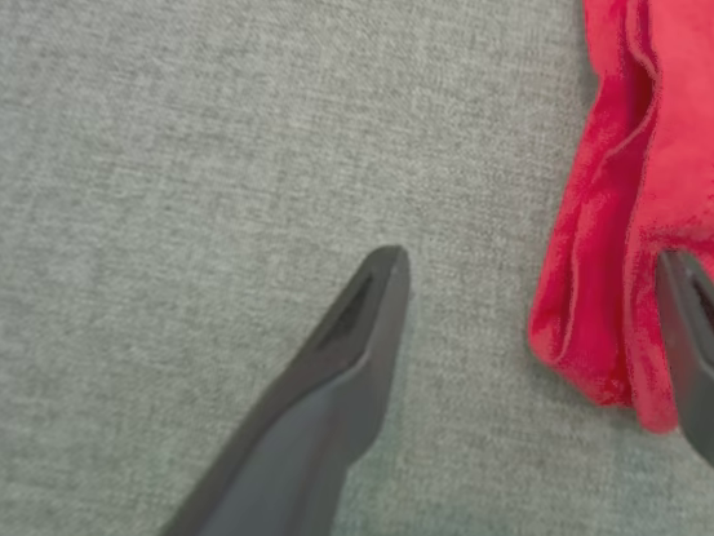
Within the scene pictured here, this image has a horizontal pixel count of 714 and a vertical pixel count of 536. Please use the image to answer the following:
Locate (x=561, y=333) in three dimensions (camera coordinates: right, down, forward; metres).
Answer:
(0.037, 0.012, 0.112)

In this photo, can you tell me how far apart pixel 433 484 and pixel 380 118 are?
0.070 meters

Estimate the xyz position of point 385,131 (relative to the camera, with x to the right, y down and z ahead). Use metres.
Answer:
(0.006, -0.027, 0.125)

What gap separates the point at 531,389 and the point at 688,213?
0.143 feet

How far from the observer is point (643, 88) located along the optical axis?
120mm

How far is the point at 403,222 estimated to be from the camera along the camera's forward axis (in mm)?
121

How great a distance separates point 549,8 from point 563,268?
0.059 meters

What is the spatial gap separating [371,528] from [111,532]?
0.042 meters

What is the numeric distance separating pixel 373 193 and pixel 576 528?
73mm

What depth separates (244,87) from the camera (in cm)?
12.9

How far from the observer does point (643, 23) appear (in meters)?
0.120

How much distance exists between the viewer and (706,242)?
0.109 m

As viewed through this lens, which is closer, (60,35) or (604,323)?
(604,323)

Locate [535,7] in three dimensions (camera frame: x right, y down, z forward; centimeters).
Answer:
(3.8, -5.7, 13.0)

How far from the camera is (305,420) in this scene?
7.7 cm

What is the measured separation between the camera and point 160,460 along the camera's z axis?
11.7cm

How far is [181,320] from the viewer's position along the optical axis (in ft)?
0.396

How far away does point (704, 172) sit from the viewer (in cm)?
10.4

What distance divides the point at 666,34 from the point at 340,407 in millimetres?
96
